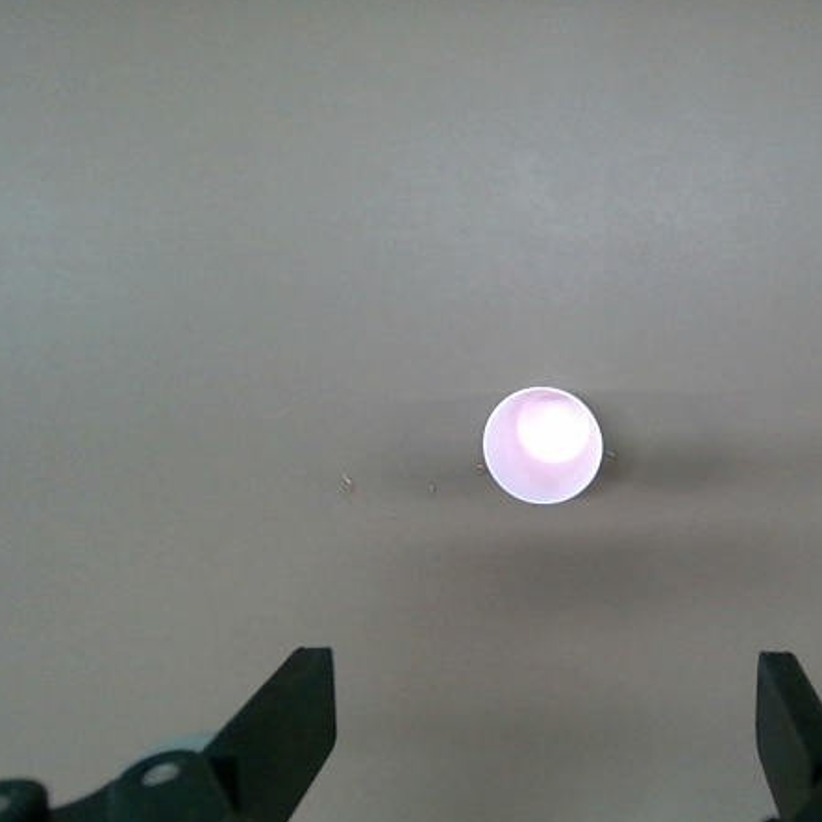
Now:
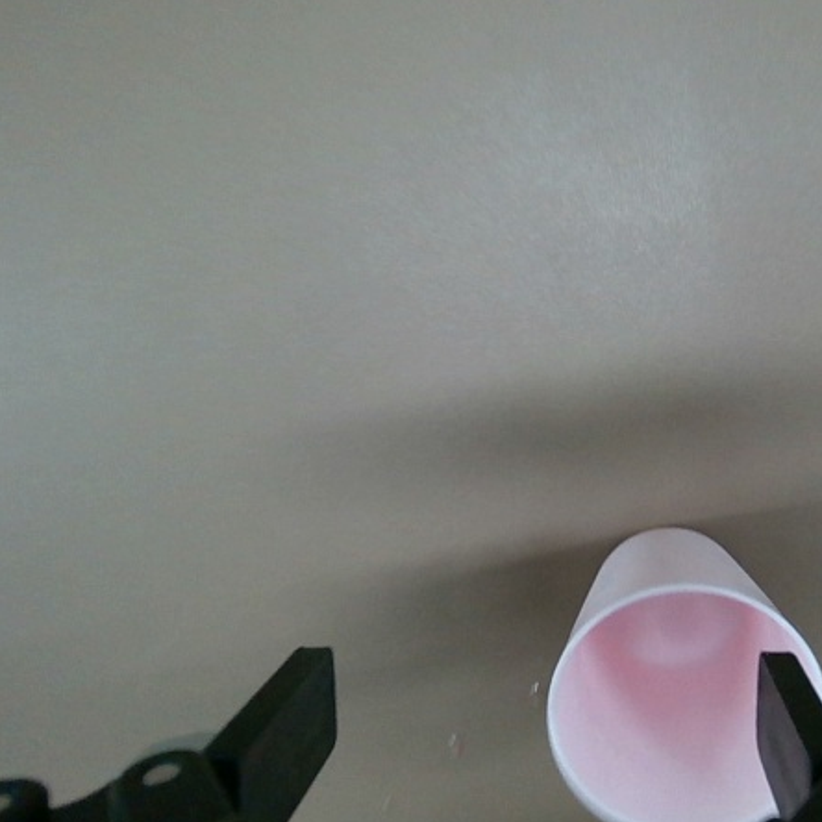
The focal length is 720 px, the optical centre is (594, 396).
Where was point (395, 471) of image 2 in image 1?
[427, 335]
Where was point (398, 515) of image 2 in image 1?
[424, 358]
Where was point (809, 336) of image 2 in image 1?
[644, 301]
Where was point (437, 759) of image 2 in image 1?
[421, 492]
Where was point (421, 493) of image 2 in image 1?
[438, 348]
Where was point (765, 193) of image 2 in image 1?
[632, 227]
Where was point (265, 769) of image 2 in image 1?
on the gripper
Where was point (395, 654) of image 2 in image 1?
[409, 431]
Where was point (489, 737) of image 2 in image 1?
[450, 484]
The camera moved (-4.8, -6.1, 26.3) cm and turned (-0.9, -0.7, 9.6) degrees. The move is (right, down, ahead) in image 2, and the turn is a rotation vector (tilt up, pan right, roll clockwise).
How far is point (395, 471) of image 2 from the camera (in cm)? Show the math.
In image 1: (427, 335)
Lens distortion: small
Corrected for the turn = (427, 335) rotated by (0.9, 0.7, -9.6) degrees = (427, 352)
Shift in y = 352 - 471 = -119 px
Pixels from centre = 352 - 396 = -44 px
Depth = (focal length · move down - pixels from centre · move ahead) / shift = (720 · (-6.1) - (-44) · 26.3) / (-119) = (-4392 - (-1157.2)) / (-119) = -3234.8 / (-119) = 27.2 cm
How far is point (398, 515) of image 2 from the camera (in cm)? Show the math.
In image 1: (424, 358)
Lens distortion: small
Corrected for the turn = (424, 358) rotated by (0.9, 0.7, -9.6) degrees = (428, 375)
Shift in y = 375 - 515 = -140 px
Pixels from centre = 375 - 396 = -21 px
Depth = (focal length · move down - pixels from centre · move ahead) / shift = (720 · (-6.1) - (-21) · 26.3) / (-140) = (-4392 - (-552.3)) / (-140) = -3839.7 / (-140) = 27.4 cm
